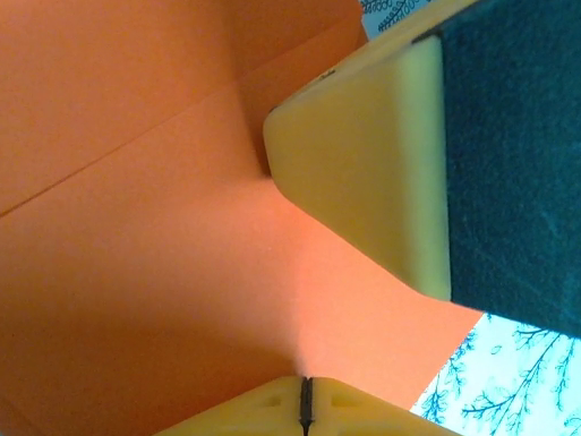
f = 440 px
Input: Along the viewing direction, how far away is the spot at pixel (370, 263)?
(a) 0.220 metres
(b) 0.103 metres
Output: (b) 0.103 metres
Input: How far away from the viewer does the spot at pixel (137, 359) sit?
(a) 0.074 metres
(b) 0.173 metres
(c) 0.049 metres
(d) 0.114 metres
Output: (a) 0.074 metres
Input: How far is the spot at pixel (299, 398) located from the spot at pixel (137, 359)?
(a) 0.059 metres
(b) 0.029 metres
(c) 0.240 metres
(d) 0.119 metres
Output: (b) 0.029 metres
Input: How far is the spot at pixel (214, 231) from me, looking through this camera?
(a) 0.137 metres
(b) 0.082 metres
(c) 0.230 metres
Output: (b) 0.082 metres
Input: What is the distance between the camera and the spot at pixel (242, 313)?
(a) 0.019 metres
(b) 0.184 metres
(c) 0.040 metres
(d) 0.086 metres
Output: (d) 0.086 metres
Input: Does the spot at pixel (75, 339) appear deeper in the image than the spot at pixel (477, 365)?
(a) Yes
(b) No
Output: (b) No
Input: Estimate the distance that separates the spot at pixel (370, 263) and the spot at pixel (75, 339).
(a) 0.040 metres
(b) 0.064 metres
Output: (b) 0.064 metres
